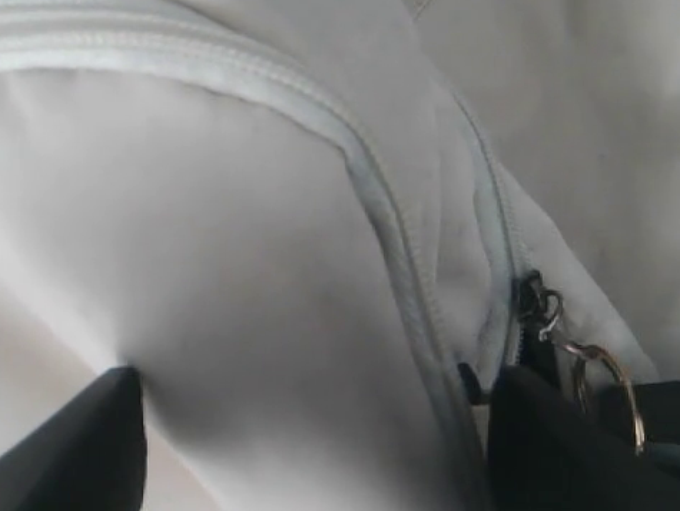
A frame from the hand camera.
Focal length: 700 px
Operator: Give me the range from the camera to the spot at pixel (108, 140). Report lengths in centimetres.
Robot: 10.1 cm
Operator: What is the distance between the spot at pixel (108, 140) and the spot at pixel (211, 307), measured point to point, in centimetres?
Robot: 2.9 cm
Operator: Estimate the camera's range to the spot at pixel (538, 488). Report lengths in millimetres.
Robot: 101 mm
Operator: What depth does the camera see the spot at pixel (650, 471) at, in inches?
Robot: 3.4 in
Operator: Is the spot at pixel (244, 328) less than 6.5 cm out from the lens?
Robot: No
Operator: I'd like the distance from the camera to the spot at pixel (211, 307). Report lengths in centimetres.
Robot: 10.4 cm
